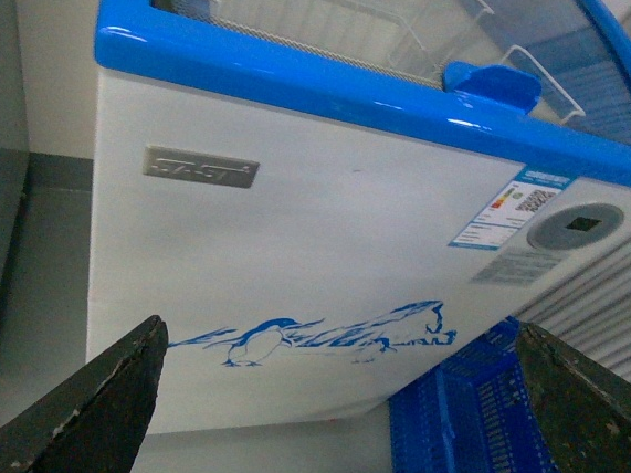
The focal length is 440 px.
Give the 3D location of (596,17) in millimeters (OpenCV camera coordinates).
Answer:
(332, -260, 533)

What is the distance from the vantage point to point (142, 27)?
20.4 cm

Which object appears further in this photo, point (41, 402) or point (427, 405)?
point (427, 405)

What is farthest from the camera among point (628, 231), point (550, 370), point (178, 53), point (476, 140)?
point (628, 231)

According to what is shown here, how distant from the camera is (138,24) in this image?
0.204 m

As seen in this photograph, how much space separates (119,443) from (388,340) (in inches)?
20.81

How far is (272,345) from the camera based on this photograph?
1.704 feet

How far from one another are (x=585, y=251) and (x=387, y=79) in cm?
32.2

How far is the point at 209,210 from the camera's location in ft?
0.999

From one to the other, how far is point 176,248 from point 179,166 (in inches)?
3.27

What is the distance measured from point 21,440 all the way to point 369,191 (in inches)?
11.16

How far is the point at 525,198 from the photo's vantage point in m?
0.370

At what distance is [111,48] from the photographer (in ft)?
0.666

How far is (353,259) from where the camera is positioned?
0.392 meters

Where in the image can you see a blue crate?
(456,424)

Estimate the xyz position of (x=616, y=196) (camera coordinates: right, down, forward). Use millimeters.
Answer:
(265, -35, 395)

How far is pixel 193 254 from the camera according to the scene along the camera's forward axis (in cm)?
34.0

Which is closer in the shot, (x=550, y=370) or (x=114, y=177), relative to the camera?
(x=550, y=370)
